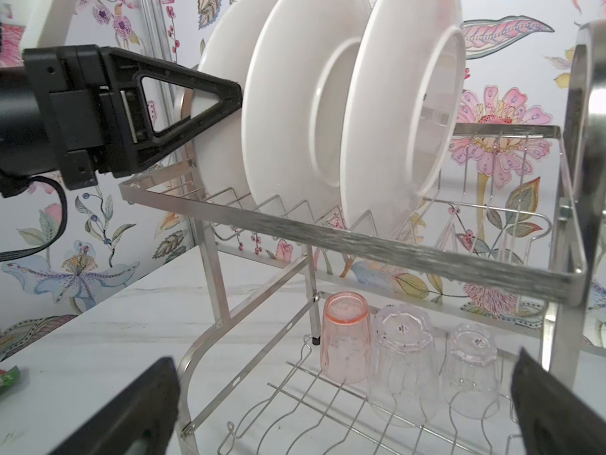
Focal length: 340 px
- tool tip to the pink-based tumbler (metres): 0.327
